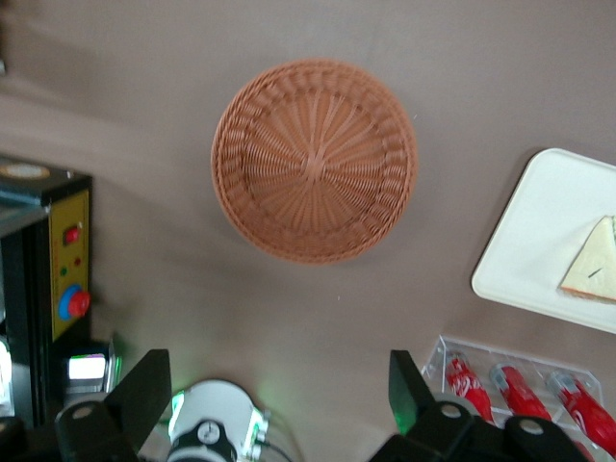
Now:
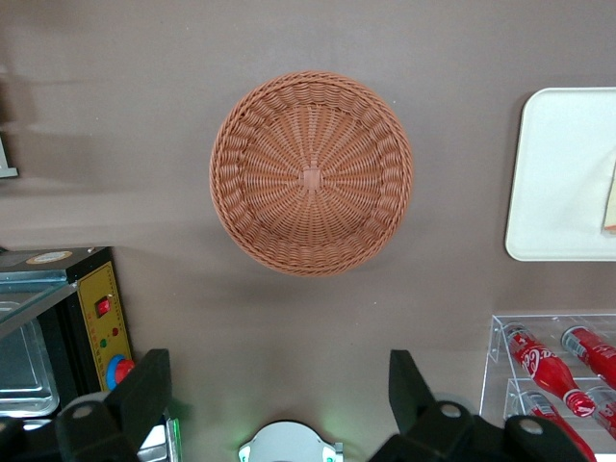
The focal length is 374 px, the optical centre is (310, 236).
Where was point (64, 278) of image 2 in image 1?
[37, 200]
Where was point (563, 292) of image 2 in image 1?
[506, 332]
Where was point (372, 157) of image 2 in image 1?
[377, 163]
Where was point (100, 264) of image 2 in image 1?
[77, 191]
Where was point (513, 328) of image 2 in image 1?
[454, 352]
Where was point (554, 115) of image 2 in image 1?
[555, 174]
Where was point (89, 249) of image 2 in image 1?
[67, 173]
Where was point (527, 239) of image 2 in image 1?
[492, 278]
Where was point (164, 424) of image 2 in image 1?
[106, 360]
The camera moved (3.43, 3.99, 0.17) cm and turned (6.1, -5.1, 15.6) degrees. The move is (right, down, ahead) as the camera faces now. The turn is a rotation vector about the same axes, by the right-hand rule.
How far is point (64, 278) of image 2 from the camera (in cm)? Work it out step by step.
Same point in image 1: (37, 200)
Lens distortion: small
Corrected for the turn = (37, 200) rotated by (-6.1, 5.1, -15.6) degrees = (89, 307)
Disparity in y = 307 - 278 = 29 px
Pixels from centre = 307 - 236 = 71 px
Depth = (focal length * move down - pixels from centre * move ahead) / disparity = (374 * 3.99 - 71 * 0.17) / 29 = (1492.26 - 12.07) / 29 = 1480.19 / 29 = 51.0 cm
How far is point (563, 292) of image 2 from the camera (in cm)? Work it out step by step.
Same point in image 1: (506, 332)
Lens distortion: small
Corrected for the turn = (506, 332) rotated by (-6.1, 5.1, -15.6) degrees = (583, 315)
Disparity in y = 315 - 292 = 23 px
Pixels from centre = 315 - 236 = 79 px
Depth = (focal length * move down - pixels from centre * move ahead) / disparity = (374 * 3.99 - 79 * 0.17) / 23 = (1492.26 - 13.43) / 23 = 1478.83 / 23 = 64.3 cm
